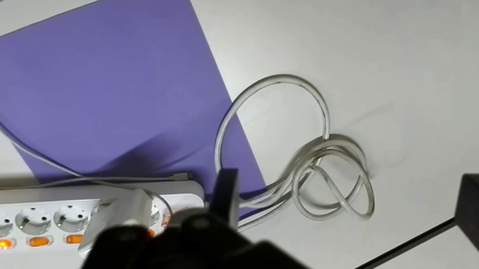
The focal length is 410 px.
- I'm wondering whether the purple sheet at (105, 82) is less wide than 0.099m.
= no
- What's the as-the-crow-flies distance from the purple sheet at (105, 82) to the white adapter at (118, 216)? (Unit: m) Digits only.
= 0.156
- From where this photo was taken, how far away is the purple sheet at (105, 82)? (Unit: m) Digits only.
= 0.476
